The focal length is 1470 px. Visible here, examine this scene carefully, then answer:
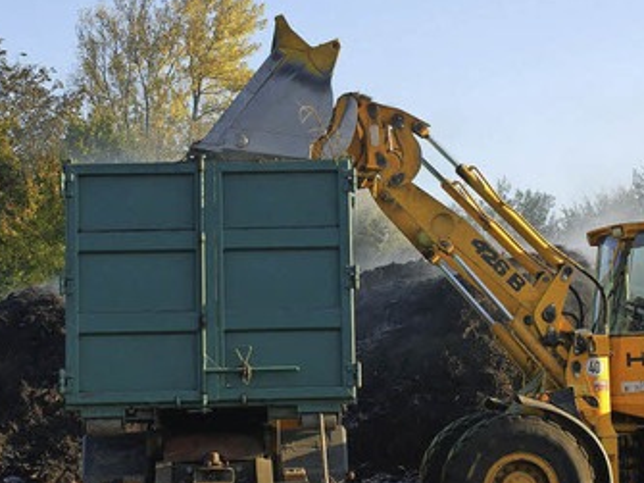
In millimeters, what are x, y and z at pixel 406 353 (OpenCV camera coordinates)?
(1349, 1778, 23448)

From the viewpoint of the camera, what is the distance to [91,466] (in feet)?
41.8

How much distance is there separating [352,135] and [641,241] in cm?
302

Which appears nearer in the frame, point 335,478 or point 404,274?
point 335,478

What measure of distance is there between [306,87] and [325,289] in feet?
8.64

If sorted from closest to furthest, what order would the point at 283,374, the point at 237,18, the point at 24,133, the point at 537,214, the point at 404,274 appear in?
the point at 283,374
the point at 404,274
the point at 24,133
the point at 237,18
the point at 537,214

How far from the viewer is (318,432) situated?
12.9 meters

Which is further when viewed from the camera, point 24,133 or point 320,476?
point 24,133

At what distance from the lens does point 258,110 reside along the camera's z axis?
46.7 ft

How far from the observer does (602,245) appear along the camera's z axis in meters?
14.5

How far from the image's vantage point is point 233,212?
12.8m

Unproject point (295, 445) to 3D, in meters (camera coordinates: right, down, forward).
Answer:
(-0.23, 1.78, 12.90)

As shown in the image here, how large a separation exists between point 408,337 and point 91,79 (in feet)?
116

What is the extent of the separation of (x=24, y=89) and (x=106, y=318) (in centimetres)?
3389

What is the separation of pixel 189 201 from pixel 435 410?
9.99m

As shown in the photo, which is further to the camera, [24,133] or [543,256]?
[24,133]

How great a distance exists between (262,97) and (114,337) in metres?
3.06

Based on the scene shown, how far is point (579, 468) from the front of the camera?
1312 cm

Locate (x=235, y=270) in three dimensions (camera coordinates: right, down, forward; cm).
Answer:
(-74, 25, 1266)

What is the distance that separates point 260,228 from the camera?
12.7 m

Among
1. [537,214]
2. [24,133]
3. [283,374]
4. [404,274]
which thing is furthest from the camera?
[537,214]

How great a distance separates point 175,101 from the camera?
5656 centimetres

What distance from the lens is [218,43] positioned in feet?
186
